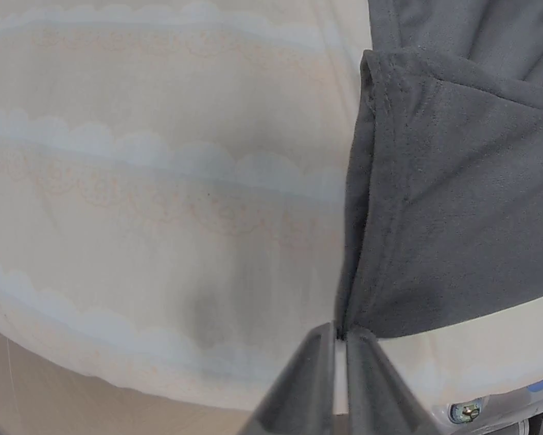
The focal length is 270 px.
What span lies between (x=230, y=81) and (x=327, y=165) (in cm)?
6.0

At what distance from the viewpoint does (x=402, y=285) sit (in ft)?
0.331

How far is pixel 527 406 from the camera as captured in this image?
234mm

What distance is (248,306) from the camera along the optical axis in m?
0.106

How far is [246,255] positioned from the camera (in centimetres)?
10.8

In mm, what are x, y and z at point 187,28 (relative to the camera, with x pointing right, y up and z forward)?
(-49, 96, 122)

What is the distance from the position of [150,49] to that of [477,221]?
0.182 meters

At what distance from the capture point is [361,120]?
10.8cm

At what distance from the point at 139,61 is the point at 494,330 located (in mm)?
222

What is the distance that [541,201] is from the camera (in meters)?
0.094

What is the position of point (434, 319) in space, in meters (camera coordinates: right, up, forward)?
(0.068, -0.047, 0.099)

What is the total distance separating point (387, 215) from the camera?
100mm

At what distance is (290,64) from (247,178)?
0.059m

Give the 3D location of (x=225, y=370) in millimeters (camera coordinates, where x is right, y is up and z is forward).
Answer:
(-21, -63, 107)

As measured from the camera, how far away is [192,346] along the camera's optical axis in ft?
0.351

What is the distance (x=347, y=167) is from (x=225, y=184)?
0.170ft

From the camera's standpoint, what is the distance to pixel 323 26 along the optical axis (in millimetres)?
119

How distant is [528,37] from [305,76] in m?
0.174
